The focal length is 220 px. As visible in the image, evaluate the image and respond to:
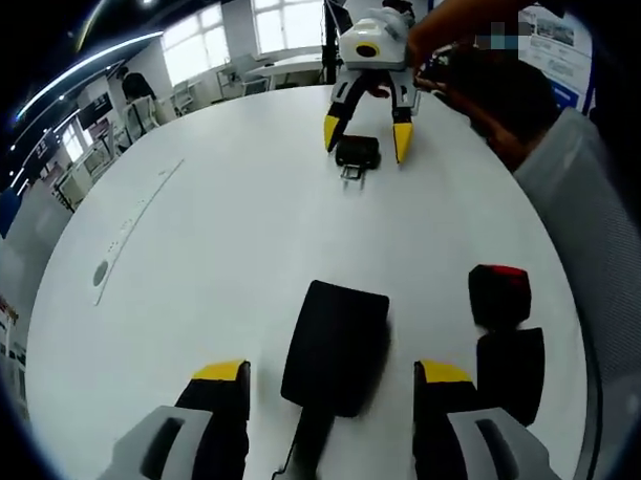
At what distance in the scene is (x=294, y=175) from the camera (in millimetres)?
254

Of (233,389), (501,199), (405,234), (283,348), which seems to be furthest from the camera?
(501,199)

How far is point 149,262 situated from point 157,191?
6.36 inches

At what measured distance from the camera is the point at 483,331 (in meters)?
0.123

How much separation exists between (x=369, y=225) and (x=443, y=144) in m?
0.229

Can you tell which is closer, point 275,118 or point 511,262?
point 511,262

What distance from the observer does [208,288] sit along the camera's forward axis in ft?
0.556

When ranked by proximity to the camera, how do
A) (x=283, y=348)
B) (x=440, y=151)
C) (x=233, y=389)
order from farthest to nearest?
(x=440, y=151) > (x=283, y=348) > (x=233, y=389)

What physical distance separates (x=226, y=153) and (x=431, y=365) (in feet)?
1.232

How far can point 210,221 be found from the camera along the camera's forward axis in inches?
8.72

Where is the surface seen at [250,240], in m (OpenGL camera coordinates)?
(-0.065, 0.000, -0.198)

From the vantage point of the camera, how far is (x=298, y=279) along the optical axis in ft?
0.552

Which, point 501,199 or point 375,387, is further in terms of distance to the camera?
point 501,199

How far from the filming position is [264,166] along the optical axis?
277 mm

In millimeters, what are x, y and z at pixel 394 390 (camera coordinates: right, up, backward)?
(46, -94, -110)

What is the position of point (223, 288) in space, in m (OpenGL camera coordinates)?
(-0.080, -0.039, -0.168)

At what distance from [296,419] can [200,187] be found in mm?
289

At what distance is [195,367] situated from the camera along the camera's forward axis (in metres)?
0.127

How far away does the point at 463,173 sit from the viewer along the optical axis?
242 mm

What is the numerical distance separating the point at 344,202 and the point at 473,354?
0.581 ft

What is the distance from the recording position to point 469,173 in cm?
24.2

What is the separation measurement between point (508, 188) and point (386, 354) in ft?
0.933

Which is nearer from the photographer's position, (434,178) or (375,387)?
(375,387)
